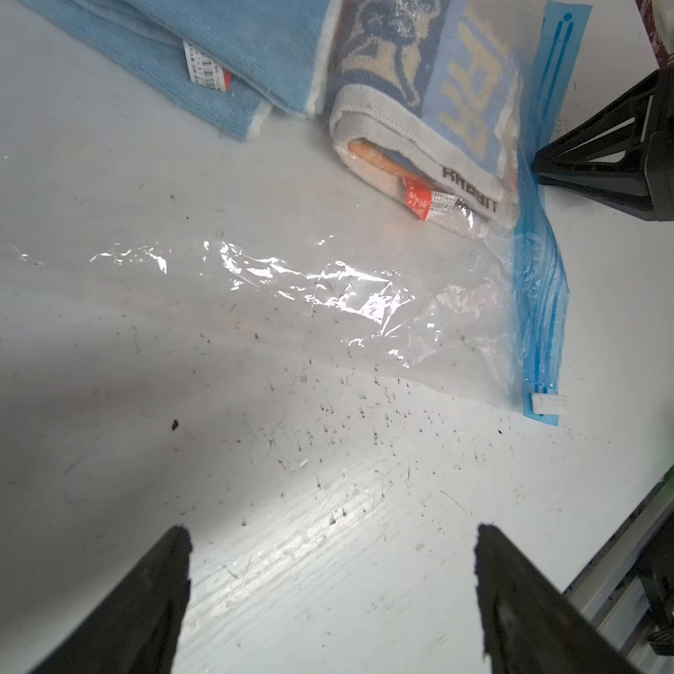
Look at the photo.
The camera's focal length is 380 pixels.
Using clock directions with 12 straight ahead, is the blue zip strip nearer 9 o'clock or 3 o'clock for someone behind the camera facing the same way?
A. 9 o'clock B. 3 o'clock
B. 3 o'clock
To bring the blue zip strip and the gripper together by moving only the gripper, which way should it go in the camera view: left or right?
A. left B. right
B. right
